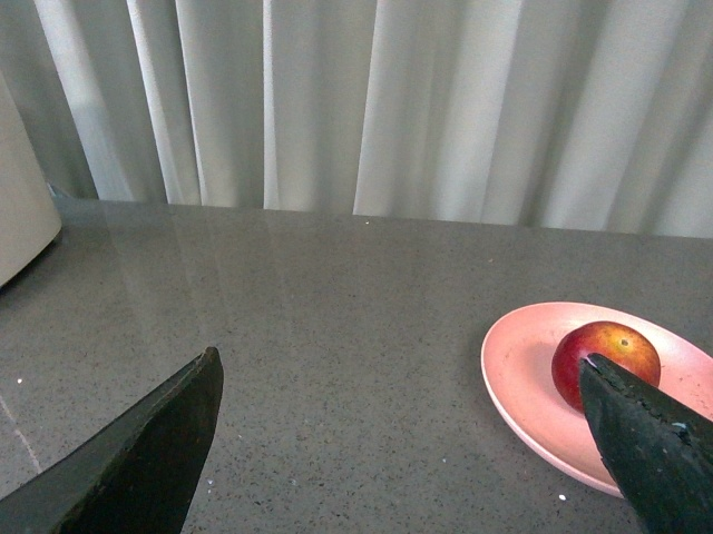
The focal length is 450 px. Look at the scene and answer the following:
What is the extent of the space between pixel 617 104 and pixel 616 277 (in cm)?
23.6

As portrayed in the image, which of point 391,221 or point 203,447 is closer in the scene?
point 203,447

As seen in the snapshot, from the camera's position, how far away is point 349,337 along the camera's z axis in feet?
1.570

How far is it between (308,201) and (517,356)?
0.441m

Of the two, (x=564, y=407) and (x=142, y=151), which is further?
(x=142, y=151)

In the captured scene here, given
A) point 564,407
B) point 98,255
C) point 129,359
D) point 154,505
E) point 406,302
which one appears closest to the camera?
point 154,505

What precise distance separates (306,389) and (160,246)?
380mm

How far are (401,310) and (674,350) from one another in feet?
0.910

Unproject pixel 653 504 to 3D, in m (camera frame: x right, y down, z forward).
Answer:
(0.053, 0.041, 0.078)

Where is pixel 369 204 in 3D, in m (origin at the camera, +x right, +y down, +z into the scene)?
(0.022, -0.114, 0.734)

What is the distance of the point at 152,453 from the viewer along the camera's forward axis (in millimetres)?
73

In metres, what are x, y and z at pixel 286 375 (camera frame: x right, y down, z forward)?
(-0.066, 0.098, 0.428)

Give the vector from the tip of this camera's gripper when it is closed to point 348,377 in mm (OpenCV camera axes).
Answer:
(-16, 78, 324)

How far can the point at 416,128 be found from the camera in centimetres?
66.6

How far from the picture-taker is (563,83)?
613mm

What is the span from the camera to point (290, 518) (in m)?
0.307

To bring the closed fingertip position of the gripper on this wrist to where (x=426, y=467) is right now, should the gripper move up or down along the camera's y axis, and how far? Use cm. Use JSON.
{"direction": "down", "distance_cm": 12.9}

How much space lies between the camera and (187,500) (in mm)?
87

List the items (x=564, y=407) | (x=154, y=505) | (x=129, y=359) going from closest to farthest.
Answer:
1. (x=154, y=505)
2. (x=564, y=407)
3. (x=129, y=359)

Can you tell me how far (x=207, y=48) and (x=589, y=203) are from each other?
0.605 metres

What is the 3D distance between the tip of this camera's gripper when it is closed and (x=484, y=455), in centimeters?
29.5

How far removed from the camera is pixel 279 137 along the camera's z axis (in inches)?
26.45

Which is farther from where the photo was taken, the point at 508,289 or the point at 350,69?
the point at 350,69

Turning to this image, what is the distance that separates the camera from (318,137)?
68.5 centimetres

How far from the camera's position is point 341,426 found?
37.6 centimetres

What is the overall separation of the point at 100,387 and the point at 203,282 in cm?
19.2

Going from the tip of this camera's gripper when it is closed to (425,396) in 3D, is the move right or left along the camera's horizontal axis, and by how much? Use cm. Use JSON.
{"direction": "right", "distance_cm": 5.4}
